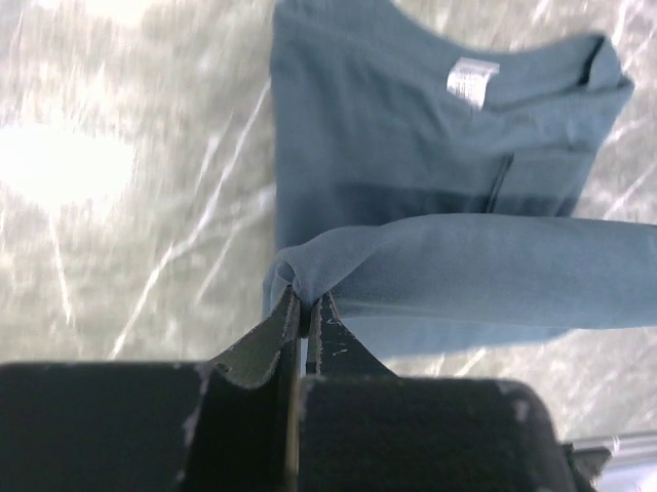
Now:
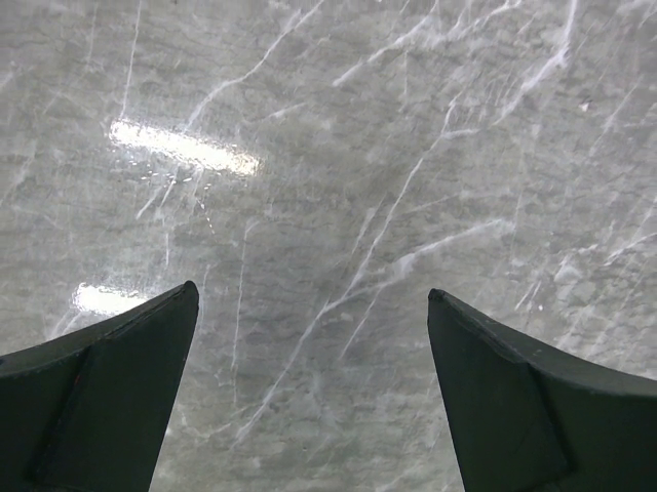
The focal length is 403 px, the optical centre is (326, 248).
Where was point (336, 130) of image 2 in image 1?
[147, 28]
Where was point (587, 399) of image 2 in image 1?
on the gripper
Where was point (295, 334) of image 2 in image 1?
[138, 283]
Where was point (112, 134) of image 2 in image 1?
out of view
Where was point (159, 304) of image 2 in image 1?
on the gripper
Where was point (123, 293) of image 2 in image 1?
out of view
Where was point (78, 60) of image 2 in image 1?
out of view
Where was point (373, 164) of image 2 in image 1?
[212, 75]
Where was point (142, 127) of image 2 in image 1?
out of view
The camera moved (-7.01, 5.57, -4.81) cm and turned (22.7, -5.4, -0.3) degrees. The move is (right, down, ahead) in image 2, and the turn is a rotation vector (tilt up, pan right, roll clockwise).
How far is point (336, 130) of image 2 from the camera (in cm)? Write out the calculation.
Same point in image 1: (147, 28)
Lens distortion: small
Corrected for the turn = (147, 28) rotated by (-22.7, 5.4, 0.3) degrees = (209, 209)
Shift in x = 209 - 336 = -127 px
Pixels from centre = 209 - 326 = -117 px
Depth = (focal length * move right - pixels from centre * move ahead) / shift = (403 * (-7.01) - (-117) * (-4.81)) / (-127) = (-2825.03 - 562.77) / (-127) = -3387.8 / (-127) = 26.7 cm
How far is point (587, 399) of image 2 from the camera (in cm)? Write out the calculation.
Same point in image 1: it moves with the camera, so can't triangulate
Estimated depth: about 5.8 cm
